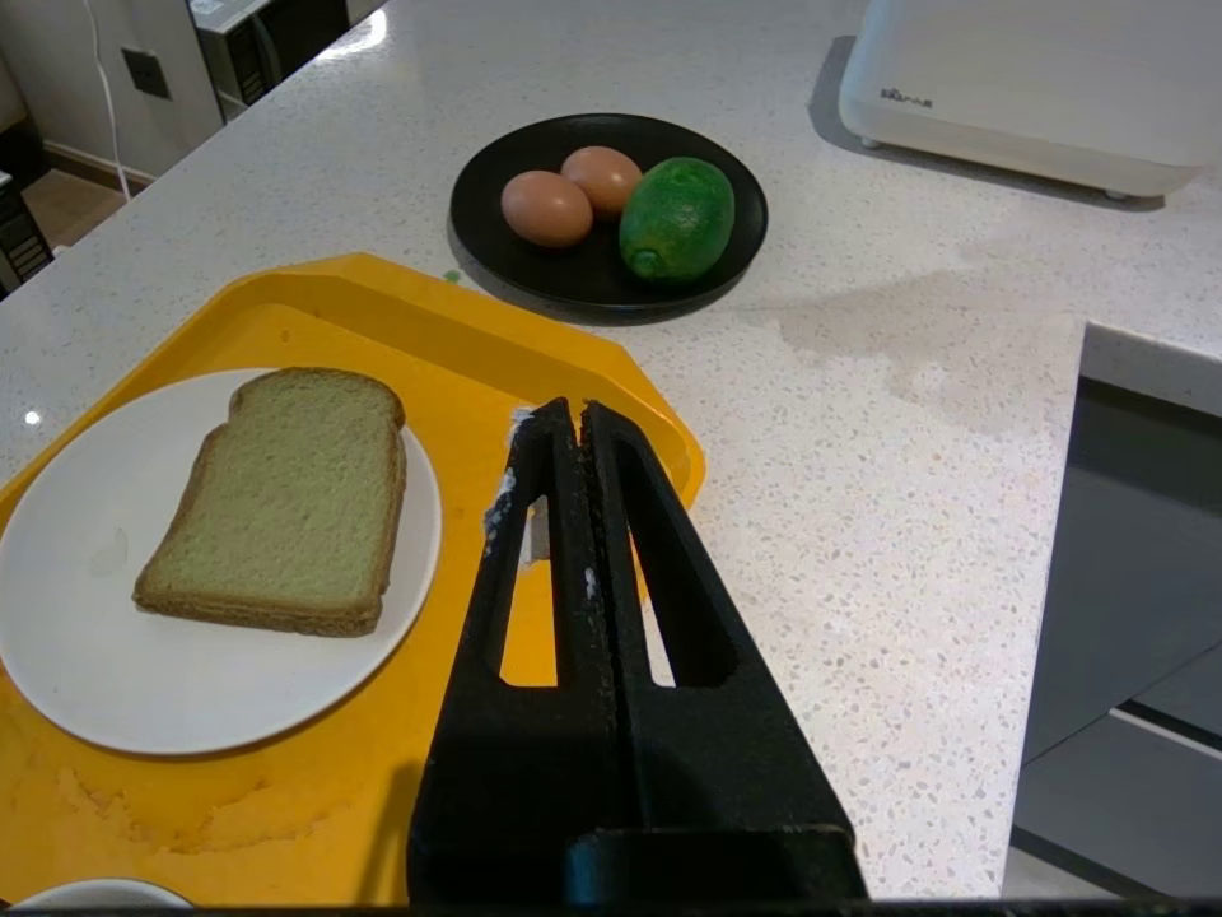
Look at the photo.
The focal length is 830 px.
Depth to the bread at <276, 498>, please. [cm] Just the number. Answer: 38.8
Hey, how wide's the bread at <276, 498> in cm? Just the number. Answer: 10.4
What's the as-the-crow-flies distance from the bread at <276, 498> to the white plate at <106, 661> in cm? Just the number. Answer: 10.1
